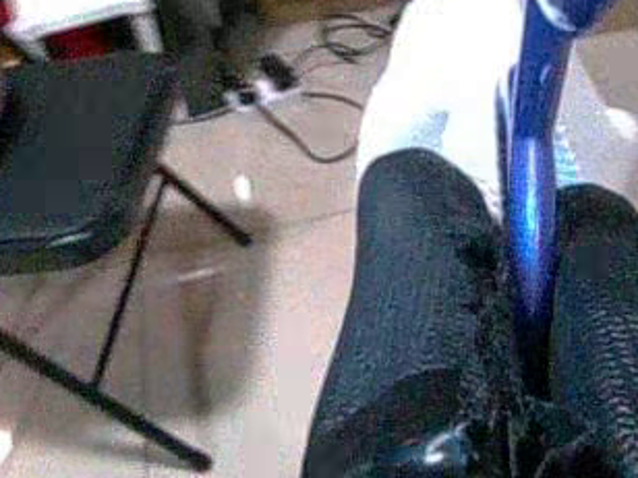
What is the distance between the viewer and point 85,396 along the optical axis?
980 millimetres

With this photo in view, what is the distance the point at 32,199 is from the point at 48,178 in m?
0.028

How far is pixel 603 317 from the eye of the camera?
0.207 feet

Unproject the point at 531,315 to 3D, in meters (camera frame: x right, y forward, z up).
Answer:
(0.018, 0.070, -0.007)

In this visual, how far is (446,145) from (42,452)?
43.91 inches

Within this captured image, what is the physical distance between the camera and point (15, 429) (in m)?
1.151

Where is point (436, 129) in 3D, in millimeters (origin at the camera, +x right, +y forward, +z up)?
(14, 99, 13)

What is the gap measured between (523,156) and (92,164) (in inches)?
35.04

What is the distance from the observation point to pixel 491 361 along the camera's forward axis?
0.064 meters

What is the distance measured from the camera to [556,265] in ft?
0.235

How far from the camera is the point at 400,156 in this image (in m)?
0.093

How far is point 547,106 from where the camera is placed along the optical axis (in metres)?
0.073

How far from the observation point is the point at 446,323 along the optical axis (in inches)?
2.71

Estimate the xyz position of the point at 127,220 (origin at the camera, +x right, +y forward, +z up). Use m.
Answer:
(-0.193, 0.895, 0.022)

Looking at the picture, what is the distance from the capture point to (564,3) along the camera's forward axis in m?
0.064
